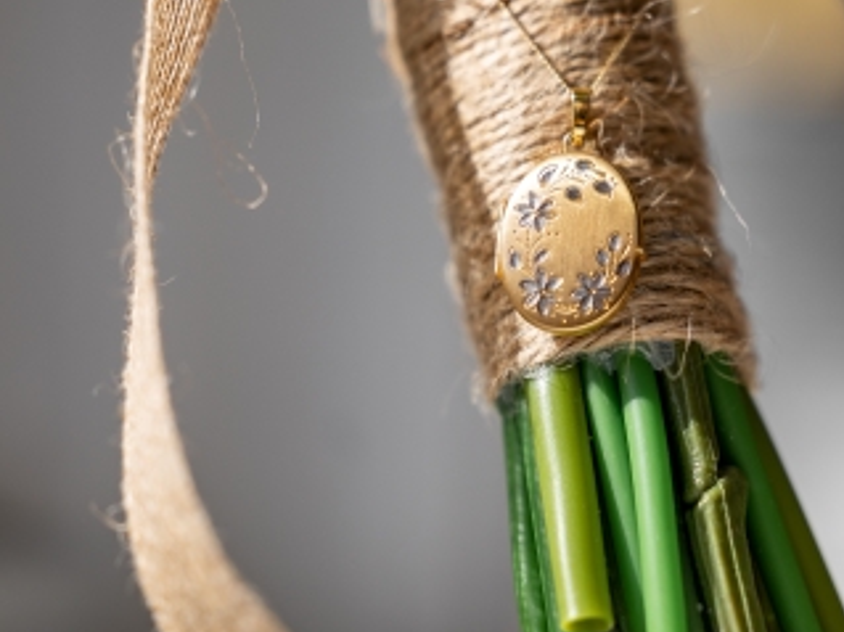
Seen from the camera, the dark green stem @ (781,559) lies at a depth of 13.1 inches.
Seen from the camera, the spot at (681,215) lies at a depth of 13.4 inches.
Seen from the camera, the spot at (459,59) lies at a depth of 13.8 inches.
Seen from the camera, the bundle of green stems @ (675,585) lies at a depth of 12.6 inches.
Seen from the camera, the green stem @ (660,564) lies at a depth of 12.6 inches.
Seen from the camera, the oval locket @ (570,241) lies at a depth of 12.8 inches.
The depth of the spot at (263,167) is 17.1 inches.
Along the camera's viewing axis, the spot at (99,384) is 15.8 inches out.
